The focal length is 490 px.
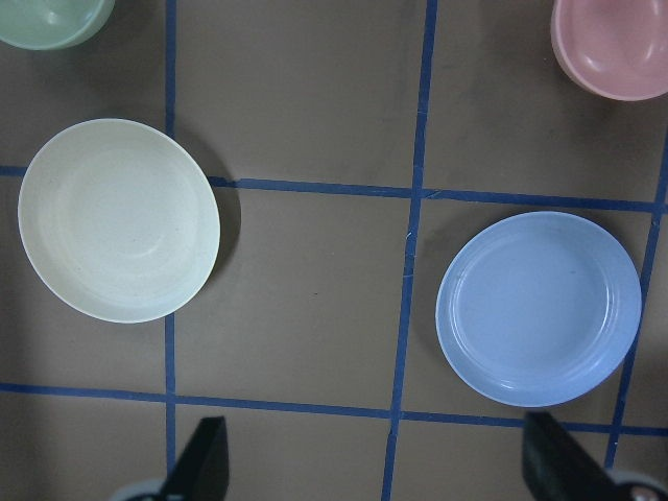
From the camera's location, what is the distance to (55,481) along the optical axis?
1.839 ft

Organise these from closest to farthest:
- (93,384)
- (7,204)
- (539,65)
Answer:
(539,65) < (7,204) < (93,384)

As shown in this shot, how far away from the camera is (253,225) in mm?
494

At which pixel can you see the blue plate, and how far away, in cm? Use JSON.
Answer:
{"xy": [538, 308], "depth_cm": 50.0}

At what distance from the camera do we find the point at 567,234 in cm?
47.8

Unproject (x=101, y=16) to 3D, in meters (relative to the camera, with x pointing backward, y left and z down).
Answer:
(-0.422, 0.204, -0.205)

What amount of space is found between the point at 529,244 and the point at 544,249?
16 millimetres

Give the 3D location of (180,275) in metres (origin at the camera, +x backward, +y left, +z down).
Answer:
(-0.496, 0.159, 0.025)

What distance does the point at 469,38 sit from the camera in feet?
1.49

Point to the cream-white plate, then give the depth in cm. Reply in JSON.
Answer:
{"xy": [119, 219], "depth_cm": 49.3}

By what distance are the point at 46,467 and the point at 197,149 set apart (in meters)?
0.41

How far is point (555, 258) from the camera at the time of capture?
1.604 feet

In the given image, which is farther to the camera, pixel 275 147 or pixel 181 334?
pixel 181 334

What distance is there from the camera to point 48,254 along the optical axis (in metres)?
0.49

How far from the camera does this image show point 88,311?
0.49 metres

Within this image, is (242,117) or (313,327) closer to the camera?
(242,117)

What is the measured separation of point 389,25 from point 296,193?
7.13 inches

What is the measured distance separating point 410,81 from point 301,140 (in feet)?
0.39

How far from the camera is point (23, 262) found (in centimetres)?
51.2
